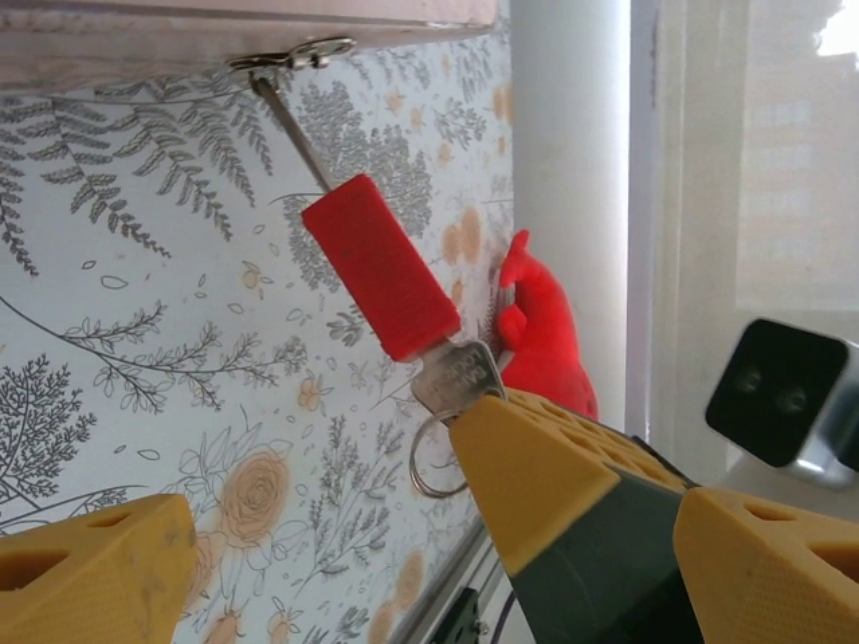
Operator: Looking down the gripper's axis, how far ahead of the tips is the red toy @ <538, 325>? A rough figure will do. Write numbers in words.
Robot: thirty-seven centimetres
Operator: So is the red toy @ <538, 325> left of the fingers, or right of them?
Robot: right
